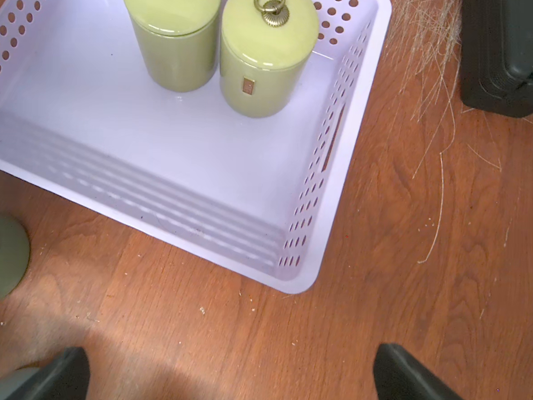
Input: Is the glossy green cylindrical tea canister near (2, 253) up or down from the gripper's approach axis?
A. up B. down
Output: B
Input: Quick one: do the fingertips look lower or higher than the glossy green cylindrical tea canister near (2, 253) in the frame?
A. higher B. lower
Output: B
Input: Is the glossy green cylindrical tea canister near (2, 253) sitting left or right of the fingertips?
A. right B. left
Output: B
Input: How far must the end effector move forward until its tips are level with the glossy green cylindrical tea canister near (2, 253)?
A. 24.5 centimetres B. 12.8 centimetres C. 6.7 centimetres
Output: B
